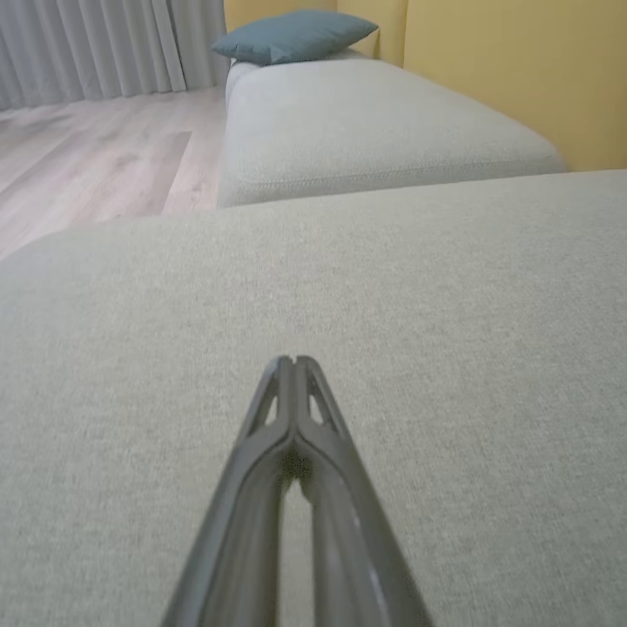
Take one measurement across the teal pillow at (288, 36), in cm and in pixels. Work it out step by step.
True span ~ 64.0 cm
Edges: (213, 44), (376, 28)
Span in pixels = sqrt((376 - 213)**2 + (44 - 28)**2) = 164 px
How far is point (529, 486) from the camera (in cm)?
19.3
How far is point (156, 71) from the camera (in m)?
3.260
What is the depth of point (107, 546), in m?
0.188
